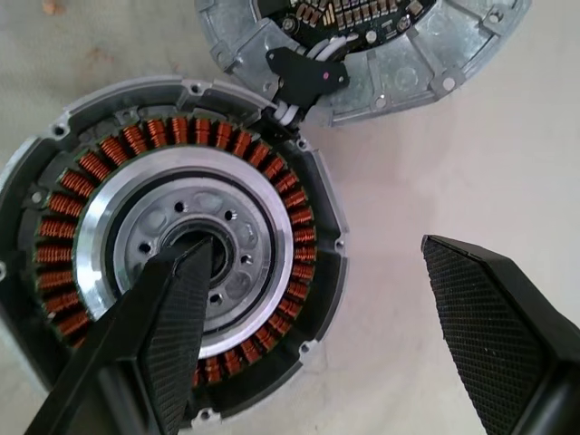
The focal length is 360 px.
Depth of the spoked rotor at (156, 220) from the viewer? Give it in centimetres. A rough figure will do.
9 cm
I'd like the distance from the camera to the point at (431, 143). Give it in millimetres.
140 mm
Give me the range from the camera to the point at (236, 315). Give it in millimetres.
101 mm
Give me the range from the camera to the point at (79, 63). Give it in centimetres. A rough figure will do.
10 cm
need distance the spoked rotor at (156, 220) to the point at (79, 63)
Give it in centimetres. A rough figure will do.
5 cm
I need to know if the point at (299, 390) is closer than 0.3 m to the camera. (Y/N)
Y
